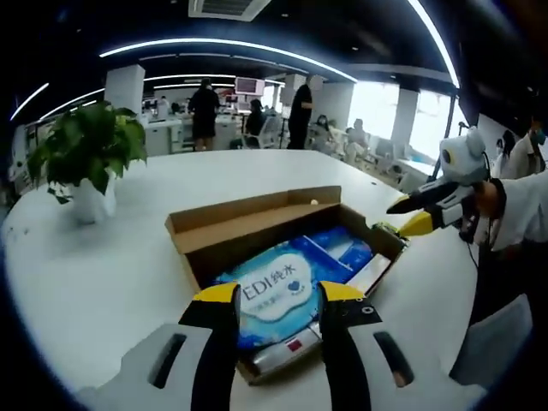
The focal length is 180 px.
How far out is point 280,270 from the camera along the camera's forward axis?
0.227 m

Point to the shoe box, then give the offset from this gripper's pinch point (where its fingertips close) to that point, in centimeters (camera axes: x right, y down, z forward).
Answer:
[282,248], offset (0.6, 1.3, 13.0)

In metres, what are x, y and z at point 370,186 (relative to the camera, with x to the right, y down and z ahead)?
(0.407, -0.083, 0.747)

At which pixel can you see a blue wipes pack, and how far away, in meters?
(274, 296), 0.198 meters

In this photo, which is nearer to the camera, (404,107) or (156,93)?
(404,107)

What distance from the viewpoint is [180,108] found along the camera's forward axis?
14.031 feet

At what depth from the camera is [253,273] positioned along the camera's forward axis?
223 millimetres

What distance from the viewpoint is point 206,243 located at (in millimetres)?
206

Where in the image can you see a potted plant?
(86, 159)

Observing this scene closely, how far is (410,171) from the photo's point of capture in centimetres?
182.9

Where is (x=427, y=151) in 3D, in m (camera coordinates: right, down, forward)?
(3.625, -1.295, 3.223)

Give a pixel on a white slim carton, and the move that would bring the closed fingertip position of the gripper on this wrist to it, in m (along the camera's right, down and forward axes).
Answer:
(372,273), offset (0.131, 0.046, 0.094)

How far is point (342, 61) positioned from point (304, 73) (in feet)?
5.764

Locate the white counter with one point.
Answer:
(103, 274)

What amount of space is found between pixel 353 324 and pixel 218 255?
187 mm

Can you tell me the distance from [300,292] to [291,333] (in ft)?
0.178

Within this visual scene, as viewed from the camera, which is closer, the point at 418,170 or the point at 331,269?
the point at 331,269

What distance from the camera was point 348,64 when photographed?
3.549 meters

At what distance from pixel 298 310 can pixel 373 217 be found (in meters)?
0.406

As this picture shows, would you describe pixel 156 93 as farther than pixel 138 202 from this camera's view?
Yes

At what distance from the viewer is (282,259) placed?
241mm

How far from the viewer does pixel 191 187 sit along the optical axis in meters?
0.507
